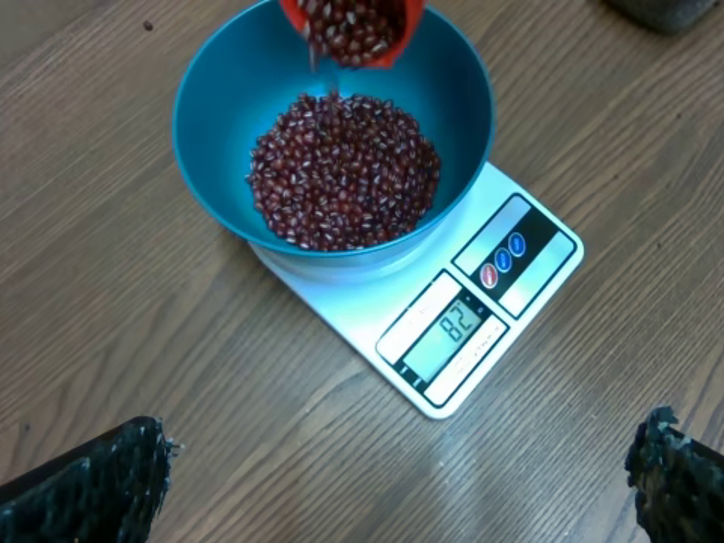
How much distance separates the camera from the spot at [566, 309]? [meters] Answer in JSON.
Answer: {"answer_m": 0.312}
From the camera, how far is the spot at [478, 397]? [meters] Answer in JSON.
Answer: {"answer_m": 0.300}
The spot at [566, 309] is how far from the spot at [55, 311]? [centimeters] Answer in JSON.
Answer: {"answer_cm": 34.0}
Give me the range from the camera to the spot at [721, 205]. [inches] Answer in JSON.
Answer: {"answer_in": 12.8}
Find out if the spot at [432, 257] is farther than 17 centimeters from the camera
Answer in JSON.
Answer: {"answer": true}
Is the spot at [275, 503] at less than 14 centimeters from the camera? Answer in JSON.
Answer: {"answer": false}
